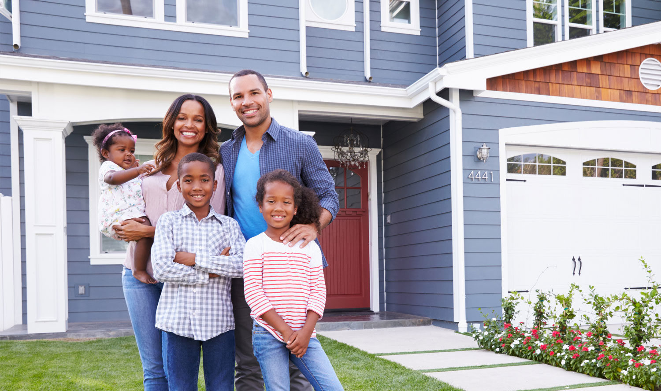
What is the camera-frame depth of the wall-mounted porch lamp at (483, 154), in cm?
614.5
